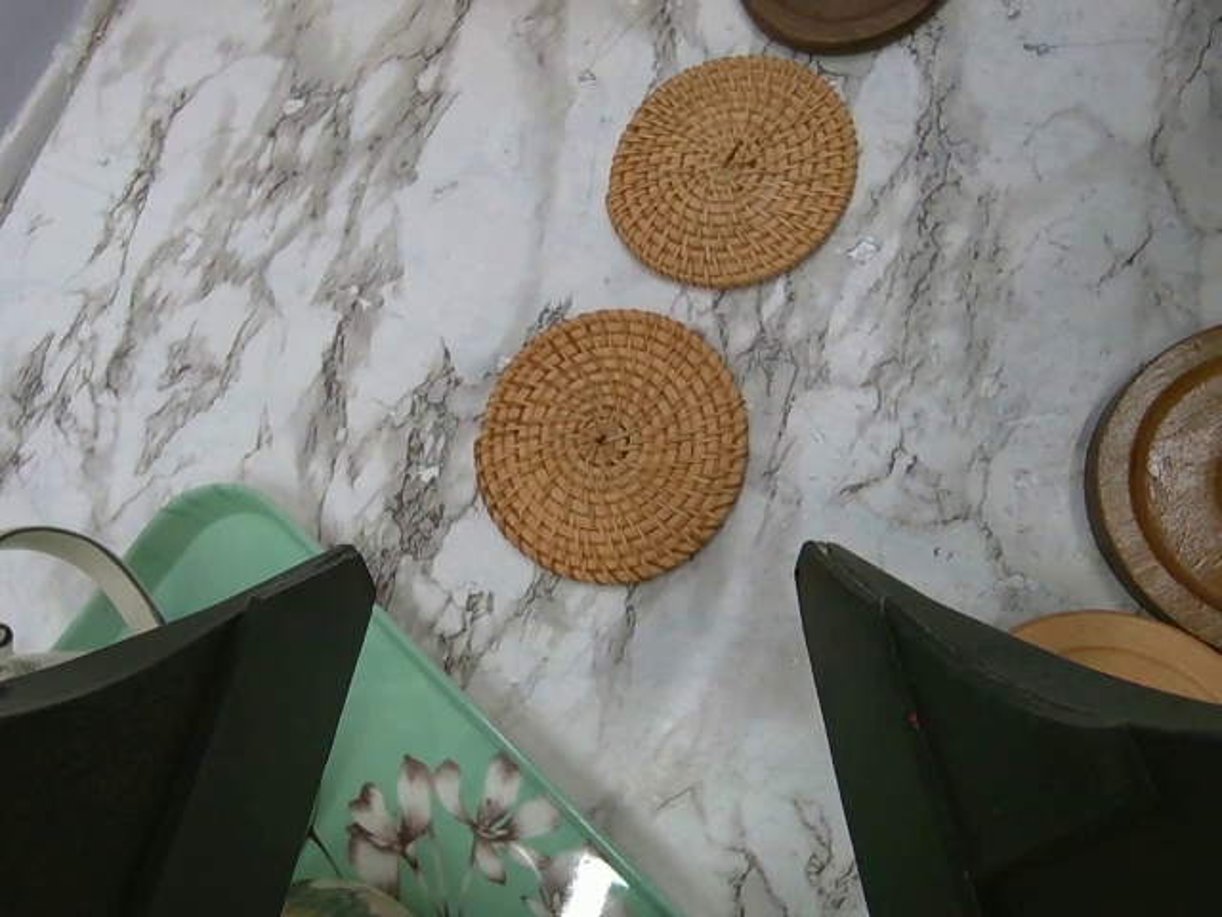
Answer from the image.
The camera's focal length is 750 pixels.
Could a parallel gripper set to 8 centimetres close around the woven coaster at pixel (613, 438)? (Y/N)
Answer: N
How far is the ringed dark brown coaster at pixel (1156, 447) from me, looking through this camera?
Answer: Its depth is about 23.6 centimetres.
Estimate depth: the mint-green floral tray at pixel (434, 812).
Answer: 27.9 centimetres or so.
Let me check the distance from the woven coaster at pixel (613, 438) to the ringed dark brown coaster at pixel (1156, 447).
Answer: approx 18.0 centimetres
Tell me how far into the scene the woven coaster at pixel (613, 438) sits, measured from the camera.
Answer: Its depth is about 28.6 centimetres.
